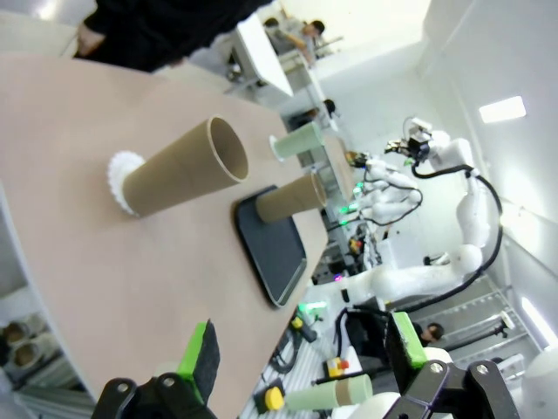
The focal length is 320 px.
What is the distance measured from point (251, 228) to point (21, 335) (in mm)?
850

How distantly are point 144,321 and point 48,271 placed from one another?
0.461 ft

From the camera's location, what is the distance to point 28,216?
25.2 cm

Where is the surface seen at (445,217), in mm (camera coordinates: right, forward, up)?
(2772, 4834, -72)

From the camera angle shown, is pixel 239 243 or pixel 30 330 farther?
pixel 30 330

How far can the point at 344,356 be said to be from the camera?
4.359 ft

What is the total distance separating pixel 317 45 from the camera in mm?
3874

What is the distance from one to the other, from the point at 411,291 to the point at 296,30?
3372 millimetres

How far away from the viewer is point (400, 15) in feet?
12.166

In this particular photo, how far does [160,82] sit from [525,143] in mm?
3503

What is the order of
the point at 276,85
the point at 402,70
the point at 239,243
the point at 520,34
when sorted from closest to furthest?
1. the point at 239,243
2. the point at 276,85
3. the point at 520,34
4. the point at 402,70

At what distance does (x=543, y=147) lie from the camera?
2.257 metres

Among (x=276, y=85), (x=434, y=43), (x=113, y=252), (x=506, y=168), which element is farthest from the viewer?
(x=434, y=43)

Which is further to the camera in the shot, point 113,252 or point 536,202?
point 536,202

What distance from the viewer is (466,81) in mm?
3426

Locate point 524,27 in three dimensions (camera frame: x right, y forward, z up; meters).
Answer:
(2.088, 1.763, 1.587)

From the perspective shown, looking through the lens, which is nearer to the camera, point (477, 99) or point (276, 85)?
point (276, 85)

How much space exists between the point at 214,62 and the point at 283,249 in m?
2.835

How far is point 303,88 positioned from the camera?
3.897 meters

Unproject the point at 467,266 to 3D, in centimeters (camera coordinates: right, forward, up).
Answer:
(67.0, 99.1, -19.0)

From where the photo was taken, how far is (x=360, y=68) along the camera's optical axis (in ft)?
13.106

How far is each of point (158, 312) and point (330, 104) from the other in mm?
3341

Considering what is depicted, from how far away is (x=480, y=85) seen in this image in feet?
10.102
